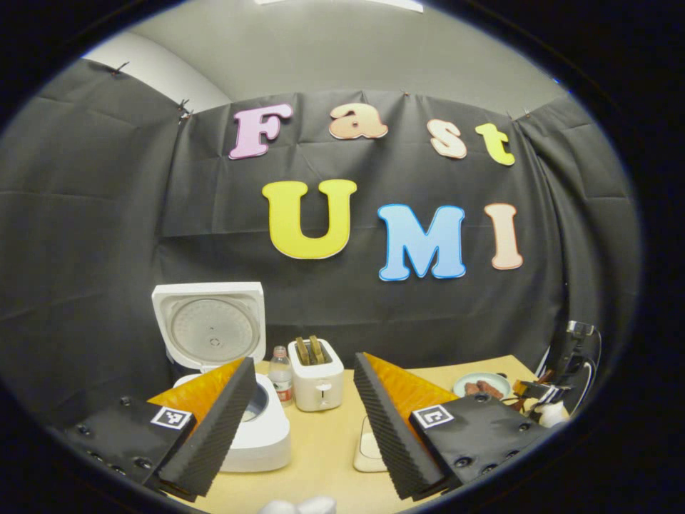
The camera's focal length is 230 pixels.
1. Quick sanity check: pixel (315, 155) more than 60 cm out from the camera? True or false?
True.
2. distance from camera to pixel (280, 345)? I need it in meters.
0.872 m.
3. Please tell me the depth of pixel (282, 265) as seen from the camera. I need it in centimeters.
88.2 cm.
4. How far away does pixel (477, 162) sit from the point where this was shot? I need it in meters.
0.860 m.
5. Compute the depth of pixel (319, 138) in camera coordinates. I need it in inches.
35.5 in.
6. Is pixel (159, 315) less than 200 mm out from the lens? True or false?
False.
